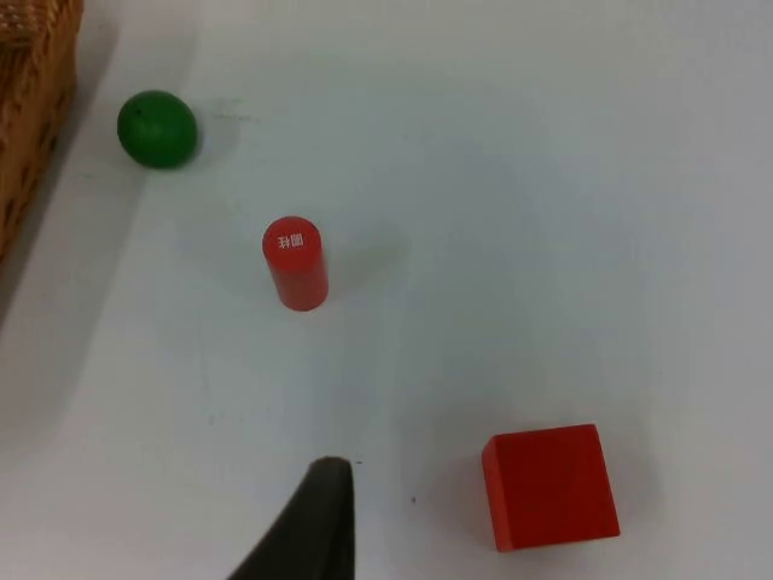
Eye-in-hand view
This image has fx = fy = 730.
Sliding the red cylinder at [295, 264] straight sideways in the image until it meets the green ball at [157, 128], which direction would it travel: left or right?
Left
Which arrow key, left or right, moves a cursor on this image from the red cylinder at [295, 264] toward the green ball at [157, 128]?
Left
